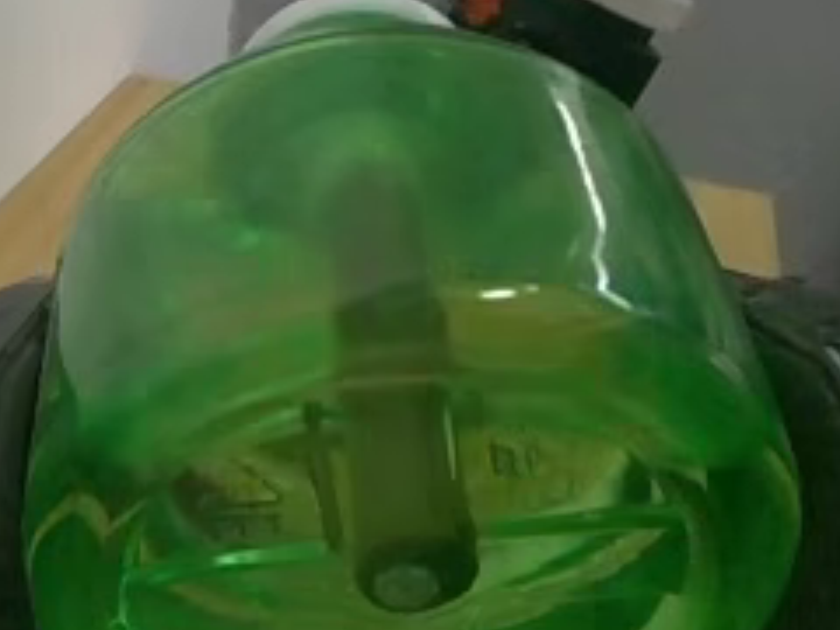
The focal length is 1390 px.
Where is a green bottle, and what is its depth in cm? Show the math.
Pixel: (411, 495)
Opposite edges: (52, 344), (789, 456)
Apparent size = sqrt((789 - 52)**2 + (456 - 344)**2) = 745 px
Physical size ~ 4.0 cm
Depth = focal length * physical size / apparent size = 1390 * 4.0 / 745 = 7.5 cm
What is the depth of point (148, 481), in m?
0.072
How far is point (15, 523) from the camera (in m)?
0.074
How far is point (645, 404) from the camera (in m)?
0.070
